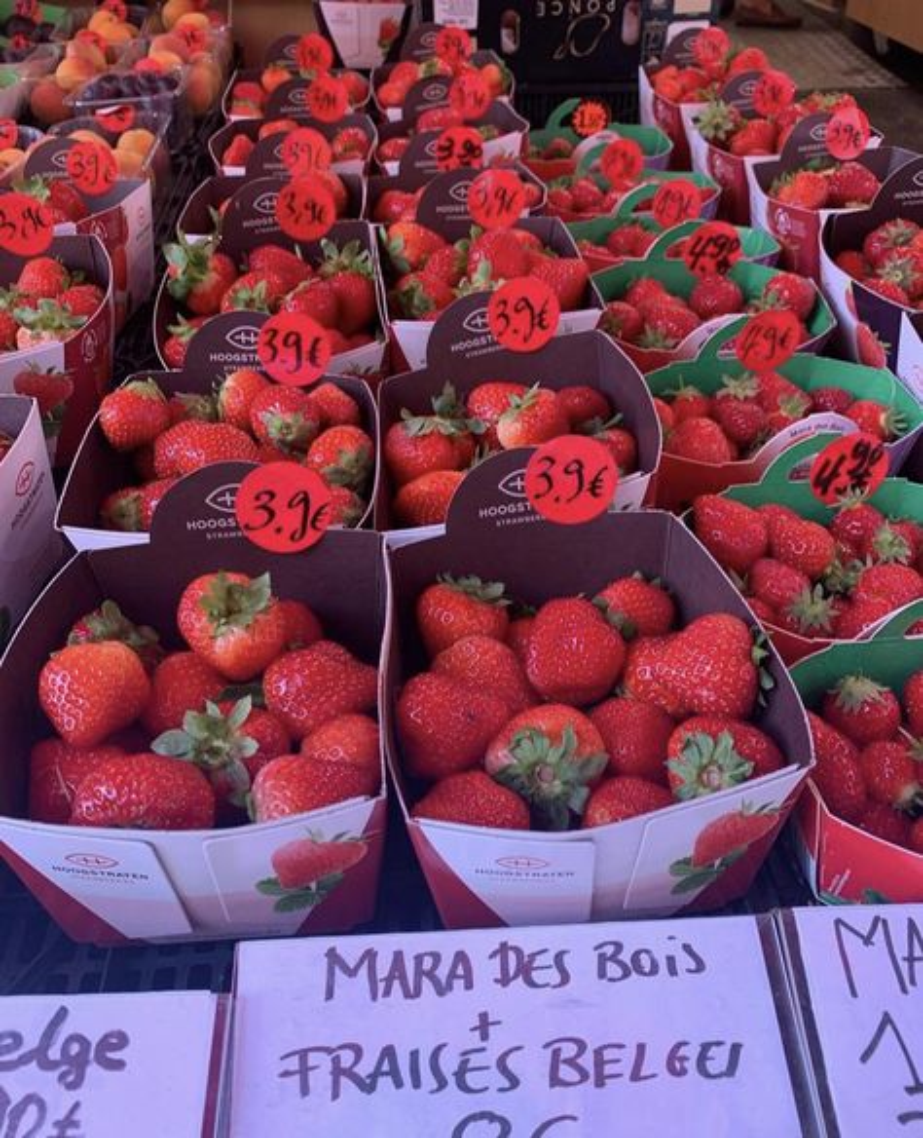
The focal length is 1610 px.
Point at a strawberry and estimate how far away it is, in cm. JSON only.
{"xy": [145, 796], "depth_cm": 51.7}
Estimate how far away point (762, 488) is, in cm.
71.2
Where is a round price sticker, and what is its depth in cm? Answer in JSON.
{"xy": [283, 507], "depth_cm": 59.3}
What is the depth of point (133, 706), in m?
0.563
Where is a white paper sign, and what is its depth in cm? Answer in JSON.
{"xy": [511, 1035], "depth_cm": 46.4}
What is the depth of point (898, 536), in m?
0.687
